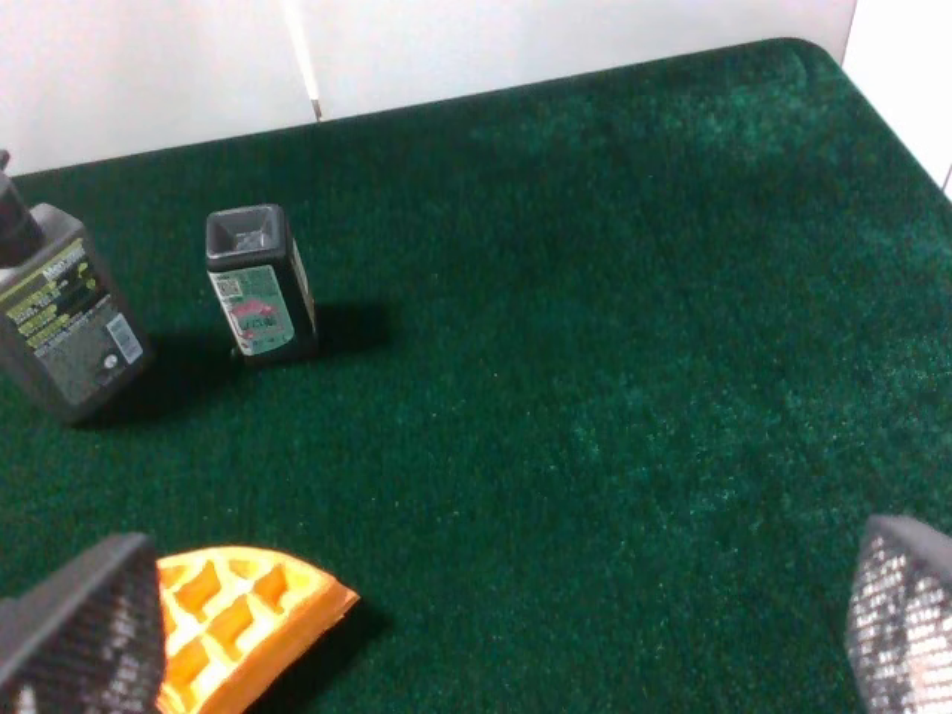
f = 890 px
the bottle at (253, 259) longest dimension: 8.9 centimeters
